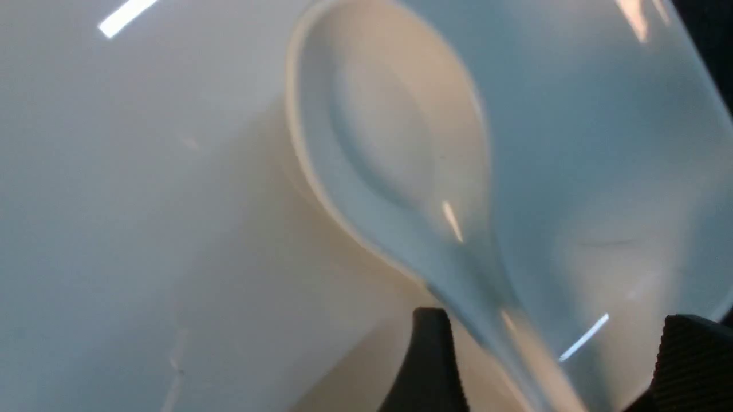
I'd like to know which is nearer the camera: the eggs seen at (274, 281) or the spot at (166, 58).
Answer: not in view
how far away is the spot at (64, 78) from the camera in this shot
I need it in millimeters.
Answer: 95 millimetres
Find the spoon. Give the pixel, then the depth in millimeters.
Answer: (395, 132), 123 millimetres
